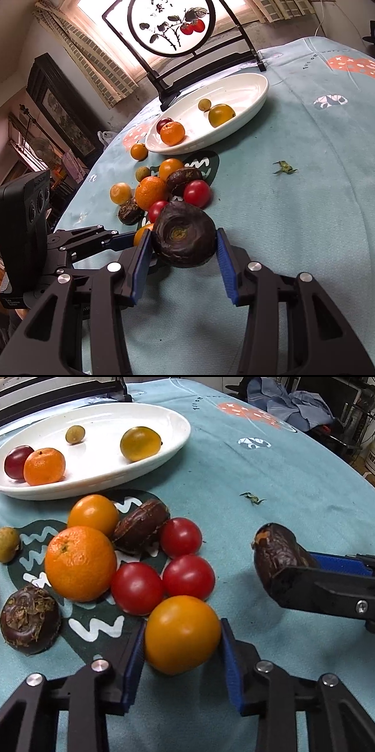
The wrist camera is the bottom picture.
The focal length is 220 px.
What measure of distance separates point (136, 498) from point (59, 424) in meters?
0.237

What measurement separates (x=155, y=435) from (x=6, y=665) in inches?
9.13

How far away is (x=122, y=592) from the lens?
0.383 ft

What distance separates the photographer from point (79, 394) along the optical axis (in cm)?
34.5

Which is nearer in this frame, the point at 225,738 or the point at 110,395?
the point at 225,738

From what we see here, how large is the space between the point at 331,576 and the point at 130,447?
7.90 inches

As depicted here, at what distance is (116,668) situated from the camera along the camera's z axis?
0.252 ft

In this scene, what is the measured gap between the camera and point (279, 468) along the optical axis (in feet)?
0.804

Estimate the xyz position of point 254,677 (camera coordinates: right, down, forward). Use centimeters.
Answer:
(2.5, 4.2, 7.3)

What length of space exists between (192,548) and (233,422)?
0.298m

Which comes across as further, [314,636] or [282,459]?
[282,459]

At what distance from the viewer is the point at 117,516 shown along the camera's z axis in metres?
0.153

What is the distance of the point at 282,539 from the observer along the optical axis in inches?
3.81

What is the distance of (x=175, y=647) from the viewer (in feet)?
0.308

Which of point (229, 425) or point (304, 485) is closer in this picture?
point (304, 485)

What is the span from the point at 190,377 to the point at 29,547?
1280mm

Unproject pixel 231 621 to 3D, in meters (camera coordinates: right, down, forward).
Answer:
(0.028, 0.035, 0.136)

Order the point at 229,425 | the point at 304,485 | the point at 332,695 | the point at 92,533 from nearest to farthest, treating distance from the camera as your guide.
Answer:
the point at 332,695 < the point at 92,533 < the point at 304,485 < the point at 229,425

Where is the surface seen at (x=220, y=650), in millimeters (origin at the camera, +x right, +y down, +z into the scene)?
(17, 44, 108)

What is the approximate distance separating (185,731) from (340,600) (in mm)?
97

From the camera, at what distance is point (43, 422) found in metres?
0.243

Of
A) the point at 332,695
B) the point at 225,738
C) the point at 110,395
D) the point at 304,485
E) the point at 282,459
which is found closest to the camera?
the point at 332,695

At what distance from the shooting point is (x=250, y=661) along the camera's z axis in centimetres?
8.3
